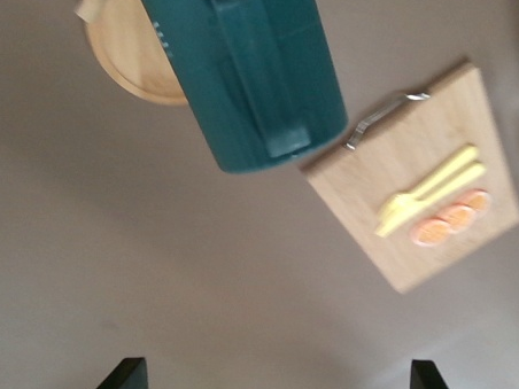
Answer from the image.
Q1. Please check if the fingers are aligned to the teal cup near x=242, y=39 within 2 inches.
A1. nope

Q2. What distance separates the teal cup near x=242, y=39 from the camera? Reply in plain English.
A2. Approximately 7.1 inches.

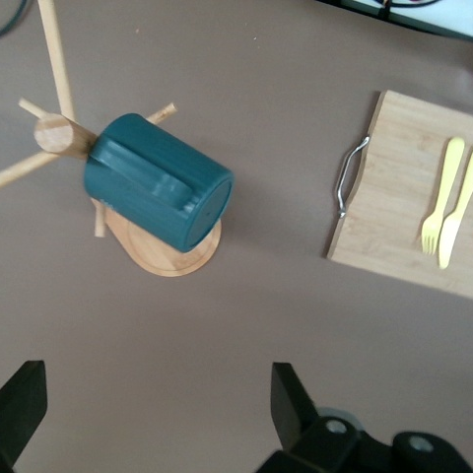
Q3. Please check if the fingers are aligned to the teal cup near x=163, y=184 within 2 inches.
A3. nope

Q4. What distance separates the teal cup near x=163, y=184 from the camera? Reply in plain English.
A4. Approximately 10.4 inches.

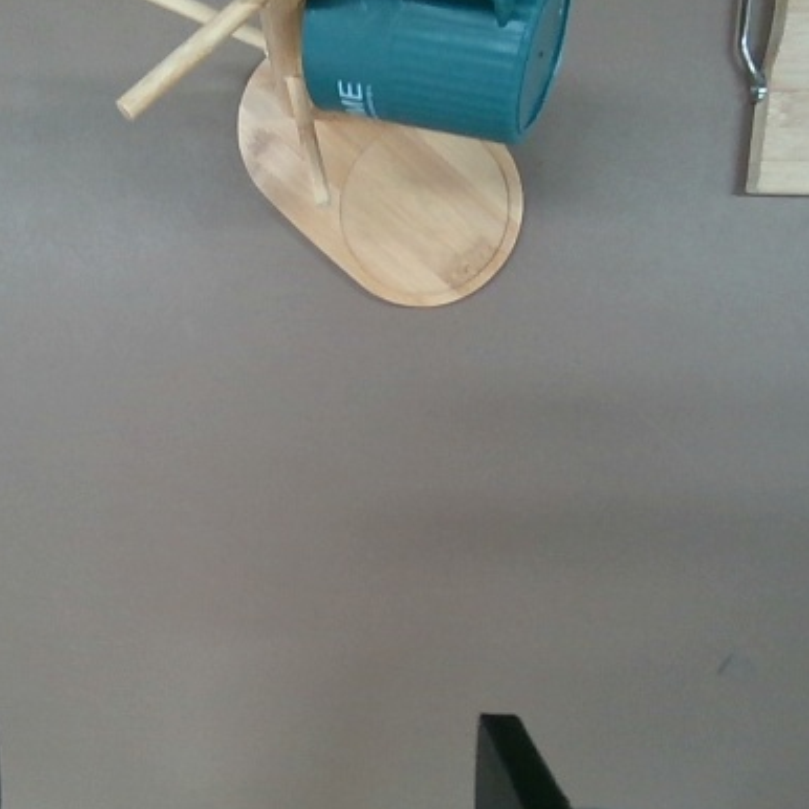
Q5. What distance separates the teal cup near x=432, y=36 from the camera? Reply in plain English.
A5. Approximately 12.9 inches.

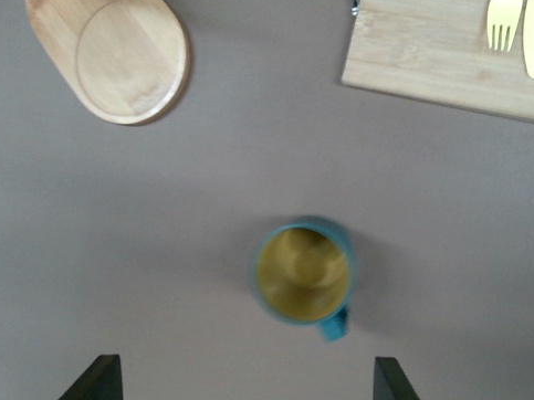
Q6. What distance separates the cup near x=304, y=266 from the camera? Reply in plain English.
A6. Approximately 17.0 inches.

